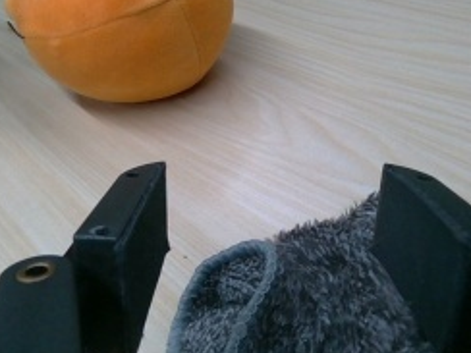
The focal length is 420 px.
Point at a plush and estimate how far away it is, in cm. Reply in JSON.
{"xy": [118, 4], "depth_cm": 21.2}
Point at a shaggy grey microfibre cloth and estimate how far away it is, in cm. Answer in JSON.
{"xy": [292, 323], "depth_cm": 13.2}
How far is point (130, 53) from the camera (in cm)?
22.4
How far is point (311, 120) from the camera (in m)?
0.24
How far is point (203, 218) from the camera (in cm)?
20.1
